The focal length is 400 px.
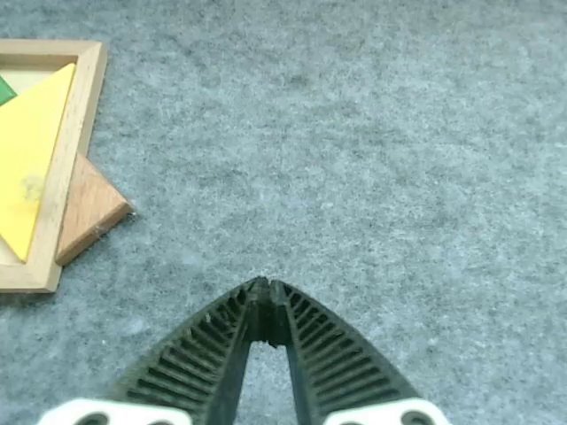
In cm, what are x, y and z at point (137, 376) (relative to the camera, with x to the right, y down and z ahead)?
(-3.2, 3.3, 8.2)

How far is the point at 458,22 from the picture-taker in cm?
22.2

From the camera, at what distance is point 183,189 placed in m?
0.176

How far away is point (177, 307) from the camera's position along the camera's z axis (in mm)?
157

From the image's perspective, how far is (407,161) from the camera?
0.612 feet

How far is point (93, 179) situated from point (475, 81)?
18.9cm

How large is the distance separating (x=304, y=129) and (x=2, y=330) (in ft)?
0.486

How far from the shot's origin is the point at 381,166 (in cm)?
18.5

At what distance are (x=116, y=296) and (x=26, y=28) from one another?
0.504 ft

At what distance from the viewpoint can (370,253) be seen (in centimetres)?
16.9

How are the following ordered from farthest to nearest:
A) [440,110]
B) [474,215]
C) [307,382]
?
[440,110], [474,215], [307,382]

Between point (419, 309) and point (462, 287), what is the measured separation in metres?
0.021

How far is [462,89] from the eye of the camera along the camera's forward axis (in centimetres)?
20.4

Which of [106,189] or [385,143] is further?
[385,143]

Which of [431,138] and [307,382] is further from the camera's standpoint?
[431,138]

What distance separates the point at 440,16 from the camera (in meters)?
0.223

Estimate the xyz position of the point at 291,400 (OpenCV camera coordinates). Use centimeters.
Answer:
(-0.1, 6.8, 14.6)

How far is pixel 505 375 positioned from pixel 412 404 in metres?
0.101

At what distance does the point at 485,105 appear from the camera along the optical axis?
0.201 meters

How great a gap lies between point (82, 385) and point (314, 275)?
0.309 feet

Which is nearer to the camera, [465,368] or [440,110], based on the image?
[465,368]

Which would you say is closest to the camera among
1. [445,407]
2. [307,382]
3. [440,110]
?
[307,382]

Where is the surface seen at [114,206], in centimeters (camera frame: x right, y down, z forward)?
(-7.2, -0.3, 16.1)
